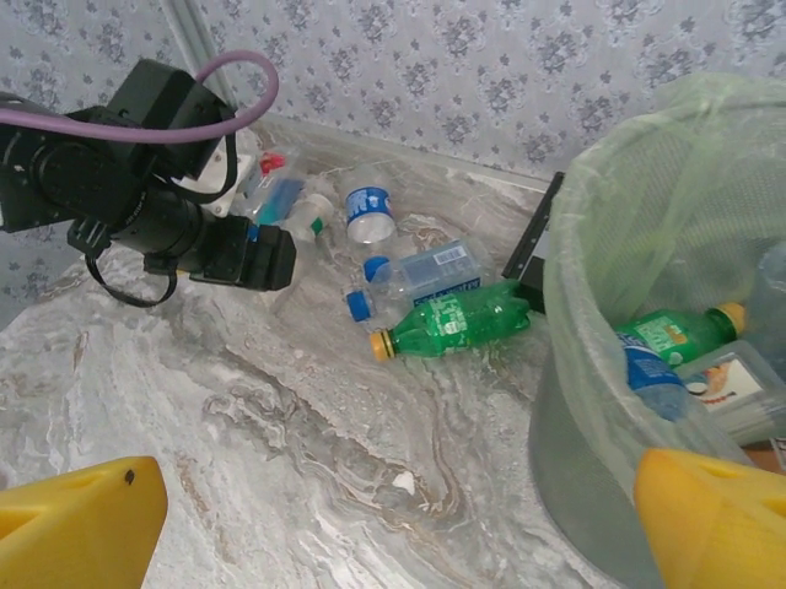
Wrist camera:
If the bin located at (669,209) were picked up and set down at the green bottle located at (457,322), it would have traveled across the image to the left.
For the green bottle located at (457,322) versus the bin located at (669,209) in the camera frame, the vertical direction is down.
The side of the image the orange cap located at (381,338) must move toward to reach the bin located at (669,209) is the right.
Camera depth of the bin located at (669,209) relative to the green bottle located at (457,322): closer.
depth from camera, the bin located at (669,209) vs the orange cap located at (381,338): closer
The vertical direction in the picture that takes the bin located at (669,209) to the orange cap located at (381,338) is down.
